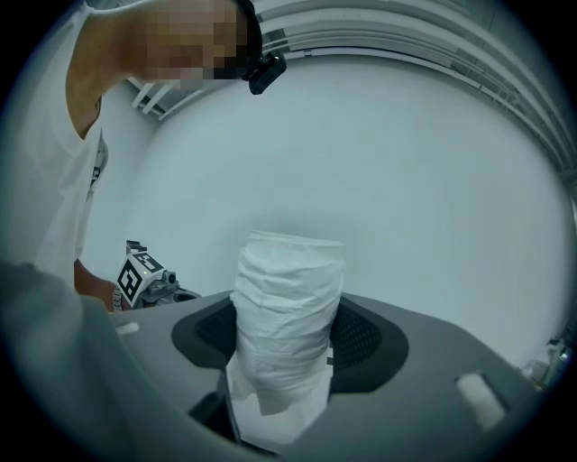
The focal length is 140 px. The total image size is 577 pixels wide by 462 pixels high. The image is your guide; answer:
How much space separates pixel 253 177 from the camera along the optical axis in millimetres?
487

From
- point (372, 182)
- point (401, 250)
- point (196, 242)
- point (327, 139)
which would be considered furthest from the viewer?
point (196, 242)

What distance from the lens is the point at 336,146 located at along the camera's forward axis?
16.50 inches

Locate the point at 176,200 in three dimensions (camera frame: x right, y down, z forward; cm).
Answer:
(-63.2, -15.6, 62.7)

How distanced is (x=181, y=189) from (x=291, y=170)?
25.16 inches

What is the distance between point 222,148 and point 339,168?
573mm

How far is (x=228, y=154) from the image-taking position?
1.840ft

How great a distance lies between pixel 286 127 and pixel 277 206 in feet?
1.189

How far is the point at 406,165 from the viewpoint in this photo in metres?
0.338

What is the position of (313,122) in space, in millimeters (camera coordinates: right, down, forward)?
(97, -434, 470)

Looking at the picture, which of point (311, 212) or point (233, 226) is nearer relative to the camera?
point (311, 212)

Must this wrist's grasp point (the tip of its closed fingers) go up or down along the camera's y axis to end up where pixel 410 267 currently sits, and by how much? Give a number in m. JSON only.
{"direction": "down", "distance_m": 0.051}

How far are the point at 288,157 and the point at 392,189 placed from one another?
0.364 metres

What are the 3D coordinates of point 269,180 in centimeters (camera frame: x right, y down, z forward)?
(-7.2, -16.9, 46.4)

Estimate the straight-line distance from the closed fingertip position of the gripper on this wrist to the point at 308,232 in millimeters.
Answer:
291

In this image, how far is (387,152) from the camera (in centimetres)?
36.4

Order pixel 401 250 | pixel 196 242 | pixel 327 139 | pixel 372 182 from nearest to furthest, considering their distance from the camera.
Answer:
pixel 401 250
pixel 372 182
pixel 327 139
pixel 196 242

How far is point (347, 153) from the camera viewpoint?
0.402m

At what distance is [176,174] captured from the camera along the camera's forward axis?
696 mm

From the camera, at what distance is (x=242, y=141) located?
1.824ft

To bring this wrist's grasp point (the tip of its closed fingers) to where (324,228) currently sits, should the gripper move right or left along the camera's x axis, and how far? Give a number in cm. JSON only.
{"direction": "right", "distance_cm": 10.5}

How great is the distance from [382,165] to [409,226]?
0.678 feet

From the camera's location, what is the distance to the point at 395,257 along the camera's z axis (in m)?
0.305

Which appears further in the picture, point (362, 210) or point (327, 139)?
point (327, 139)

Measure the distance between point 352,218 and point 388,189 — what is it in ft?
0.490

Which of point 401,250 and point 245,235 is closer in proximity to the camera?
point 401,250

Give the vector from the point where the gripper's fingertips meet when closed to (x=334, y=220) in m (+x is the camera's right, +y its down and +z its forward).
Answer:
(0.135, -0.076, 0.267)
